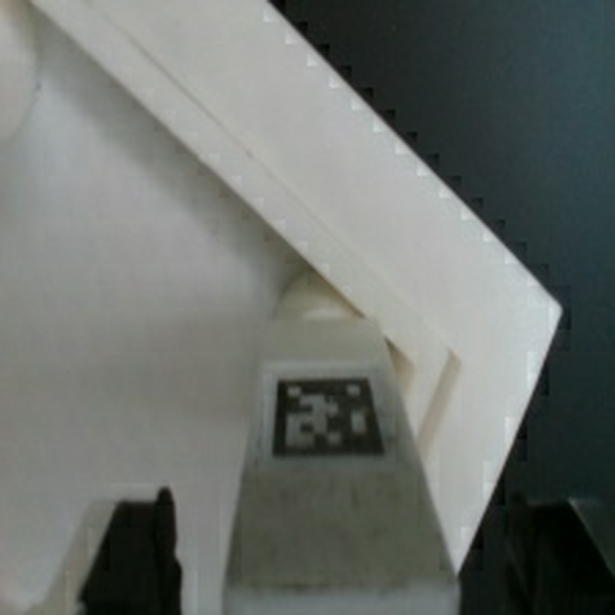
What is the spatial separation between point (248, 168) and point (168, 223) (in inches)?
1.60

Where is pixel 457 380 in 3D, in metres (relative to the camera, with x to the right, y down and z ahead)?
(0.040, 0.012, 0.118)

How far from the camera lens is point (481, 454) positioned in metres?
0.121

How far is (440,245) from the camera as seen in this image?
0.113 metres

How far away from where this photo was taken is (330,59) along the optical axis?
0.133 m

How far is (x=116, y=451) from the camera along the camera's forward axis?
0.149m

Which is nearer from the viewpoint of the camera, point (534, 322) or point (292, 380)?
point (292, 380)

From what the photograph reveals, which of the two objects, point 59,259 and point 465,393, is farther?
point 59,259

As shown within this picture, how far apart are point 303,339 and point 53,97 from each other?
9.0cm

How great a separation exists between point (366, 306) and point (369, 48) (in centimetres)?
4.8

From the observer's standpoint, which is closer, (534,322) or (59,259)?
(534,322)

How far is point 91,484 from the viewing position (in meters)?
0.151

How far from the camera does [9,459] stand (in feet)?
0.483

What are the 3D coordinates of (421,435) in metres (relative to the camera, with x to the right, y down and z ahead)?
(0.031, 0.021, 0.121)

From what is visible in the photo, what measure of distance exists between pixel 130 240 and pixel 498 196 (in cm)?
11.8

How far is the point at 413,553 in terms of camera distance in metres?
0.061

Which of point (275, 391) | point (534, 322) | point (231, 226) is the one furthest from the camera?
point (231, 226)

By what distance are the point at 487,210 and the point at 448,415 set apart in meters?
0.045

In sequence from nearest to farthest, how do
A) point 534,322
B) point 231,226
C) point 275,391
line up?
point 275,391 < point 534,322 < point 231,226

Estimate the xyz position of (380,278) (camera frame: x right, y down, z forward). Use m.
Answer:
(0.018, -0.004, 0.114)

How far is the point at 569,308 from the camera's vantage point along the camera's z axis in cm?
14.6

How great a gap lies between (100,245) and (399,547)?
4.54 inches

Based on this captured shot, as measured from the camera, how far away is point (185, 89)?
107 millimetres
